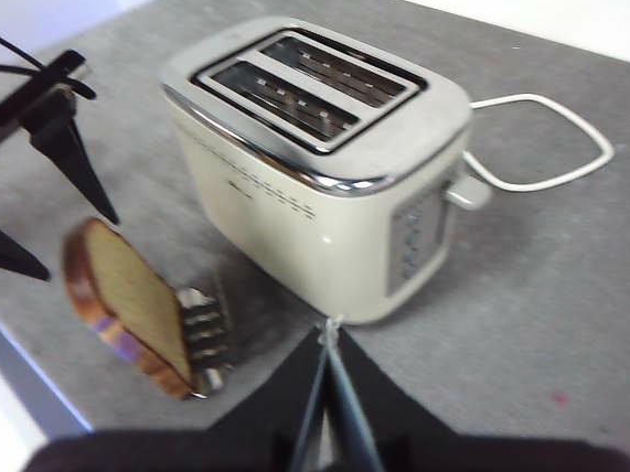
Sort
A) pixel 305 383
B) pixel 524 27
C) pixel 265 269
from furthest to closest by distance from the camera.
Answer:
1. pixel 524 27
2. pixel 265 269
3. pixel 305 383

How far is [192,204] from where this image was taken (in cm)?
58.0

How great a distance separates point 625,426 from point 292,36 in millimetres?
419

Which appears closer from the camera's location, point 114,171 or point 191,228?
point 191,228

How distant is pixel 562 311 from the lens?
17.41 inches

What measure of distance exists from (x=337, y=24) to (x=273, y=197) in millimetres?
576

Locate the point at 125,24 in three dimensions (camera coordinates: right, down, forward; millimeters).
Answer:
(-337, -377, 909)

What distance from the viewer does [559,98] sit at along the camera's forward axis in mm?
649

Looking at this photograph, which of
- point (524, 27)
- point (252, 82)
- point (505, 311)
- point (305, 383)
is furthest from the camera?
point (524, 27)

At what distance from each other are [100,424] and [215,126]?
10.24 inches

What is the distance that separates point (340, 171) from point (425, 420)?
24.9 cm

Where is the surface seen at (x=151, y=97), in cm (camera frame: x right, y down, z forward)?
(-23.7, -20.2, 74.0)

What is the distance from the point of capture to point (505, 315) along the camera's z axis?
0.445 m

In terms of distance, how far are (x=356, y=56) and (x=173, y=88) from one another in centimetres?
15.1

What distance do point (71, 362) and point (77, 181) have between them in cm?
17.2

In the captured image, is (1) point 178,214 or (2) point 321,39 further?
(1) point 178,214

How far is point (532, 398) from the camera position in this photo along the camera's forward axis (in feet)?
1.289

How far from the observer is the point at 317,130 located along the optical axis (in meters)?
0.388

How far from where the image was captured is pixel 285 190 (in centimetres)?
35.2

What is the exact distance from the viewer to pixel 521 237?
1.649ft

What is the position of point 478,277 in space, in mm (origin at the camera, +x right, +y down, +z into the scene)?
(158, 40, 475)

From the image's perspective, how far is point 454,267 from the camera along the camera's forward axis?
486 mm

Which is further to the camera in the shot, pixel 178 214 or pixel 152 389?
pixel 178 214
